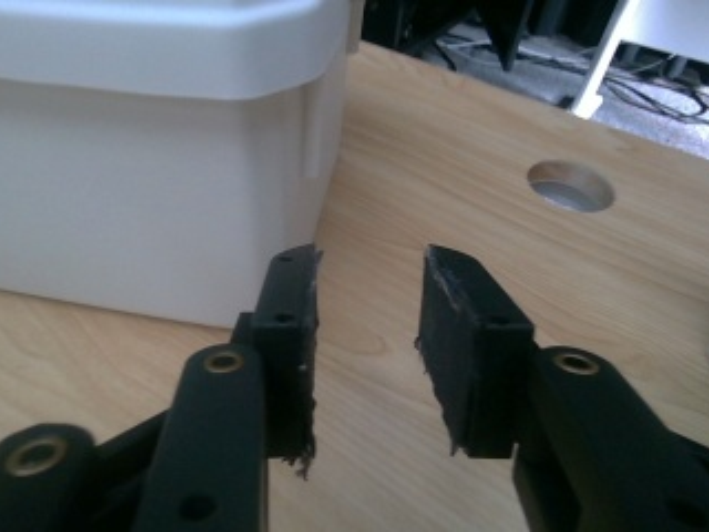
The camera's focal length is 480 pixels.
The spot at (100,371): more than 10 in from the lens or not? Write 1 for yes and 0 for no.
0
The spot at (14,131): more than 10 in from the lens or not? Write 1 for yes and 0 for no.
0
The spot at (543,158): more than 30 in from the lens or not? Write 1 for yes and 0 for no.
0
